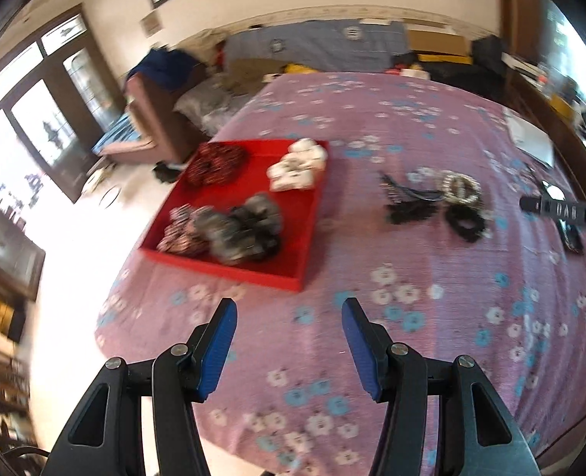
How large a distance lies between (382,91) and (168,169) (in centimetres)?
174.2

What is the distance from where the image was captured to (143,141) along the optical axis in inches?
63.36

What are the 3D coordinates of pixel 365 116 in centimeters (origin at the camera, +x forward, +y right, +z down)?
(43.5, 15.3, -25.4)

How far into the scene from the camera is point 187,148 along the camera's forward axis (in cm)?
176.2

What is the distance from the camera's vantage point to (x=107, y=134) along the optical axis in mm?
2023

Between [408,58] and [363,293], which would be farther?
[408,58]

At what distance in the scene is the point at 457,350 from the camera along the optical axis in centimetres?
18.4

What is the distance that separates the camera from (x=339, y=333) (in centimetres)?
22.3

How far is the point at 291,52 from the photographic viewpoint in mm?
1308

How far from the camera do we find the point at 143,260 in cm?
31.5

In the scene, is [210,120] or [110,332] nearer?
[110,332]

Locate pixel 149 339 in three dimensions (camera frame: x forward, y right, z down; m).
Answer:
(0.242, -0.183, 0.129)

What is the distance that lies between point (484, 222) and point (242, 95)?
5.504 feet

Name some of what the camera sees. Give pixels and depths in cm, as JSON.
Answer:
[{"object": "white scrunchie", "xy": [298, 165], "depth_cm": 33.4}, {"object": "black hair clip", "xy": [407, 204], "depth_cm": 27.6}, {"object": "black scrunchie", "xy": [464, 223], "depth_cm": 26.3}, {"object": "purple flowered bedspread", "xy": [426, 254], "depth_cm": 25.2}, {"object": "dark red scrunchie", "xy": [216, 165], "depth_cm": 35.9}]

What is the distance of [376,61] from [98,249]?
100.40 inches

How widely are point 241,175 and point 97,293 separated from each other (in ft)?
5.543

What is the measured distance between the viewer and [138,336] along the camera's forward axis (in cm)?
24.5
